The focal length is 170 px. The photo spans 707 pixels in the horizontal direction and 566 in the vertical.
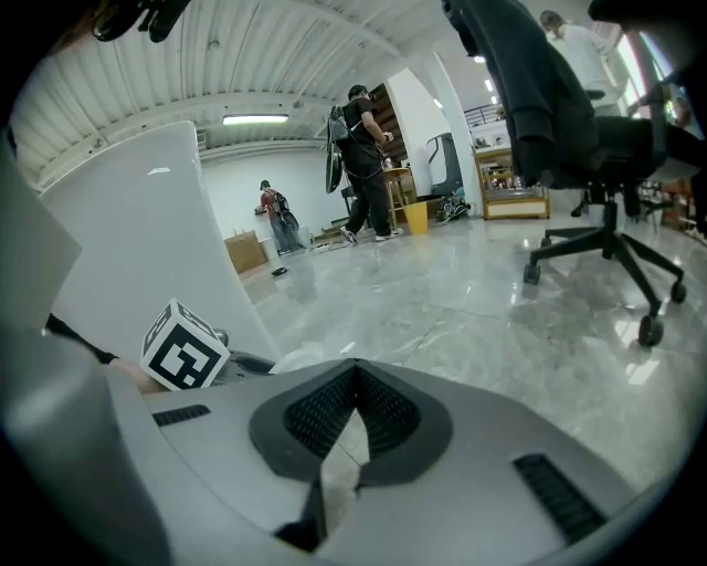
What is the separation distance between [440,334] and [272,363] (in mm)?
344

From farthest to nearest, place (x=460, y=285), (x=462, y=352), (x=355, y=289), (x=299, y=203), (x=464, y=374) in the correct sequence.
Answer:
(x=299, y=203)
(x=355, y=289)
(x=460, y=285)
(x=462, y=352)
(x=464, y=374)

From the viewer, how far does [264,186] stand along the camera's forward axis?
296.6 cm

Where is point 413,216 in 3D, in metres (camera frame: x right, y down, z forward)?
(0.539, -0.600, 1.471)

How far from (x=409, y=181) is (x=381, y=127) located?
2.054 m

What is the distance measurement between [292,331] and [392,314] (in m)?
0.328

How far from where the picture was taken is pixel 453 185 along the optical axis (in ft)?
7.329

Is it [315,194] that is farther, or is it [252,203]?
[315,194]

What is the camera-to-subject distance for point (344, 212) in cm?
472.3

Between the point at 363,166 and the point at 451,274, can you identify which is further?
the point at 363,166

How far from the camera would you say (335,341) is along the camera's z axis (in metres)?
0.429

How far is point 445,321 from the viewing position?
1.255ft

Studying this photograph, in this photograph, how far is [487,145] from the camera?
183.2 centimetres

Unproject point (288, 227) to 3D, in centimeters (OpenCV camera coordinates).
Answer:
(-137.6, -108.1, 320.9)

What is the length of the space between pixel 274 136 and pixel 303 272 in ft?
14.091

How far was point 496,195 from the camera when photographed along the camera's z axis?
140.6 centimetres

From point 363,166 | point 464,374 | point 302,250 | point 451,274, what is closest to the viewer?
point 464,374

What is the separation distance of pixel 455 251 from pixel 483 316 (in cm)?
58.0

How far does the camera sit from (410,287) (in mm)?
590

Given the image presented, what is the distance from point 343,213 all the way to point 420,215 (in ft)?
11.988

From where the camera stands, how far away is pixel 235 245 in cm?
255.8

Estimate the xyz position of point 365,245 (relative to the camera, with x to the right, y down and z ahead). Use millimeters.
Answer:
(87, -331, 1606)

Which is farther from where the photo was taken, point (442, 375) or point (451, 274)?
point (451, 274)
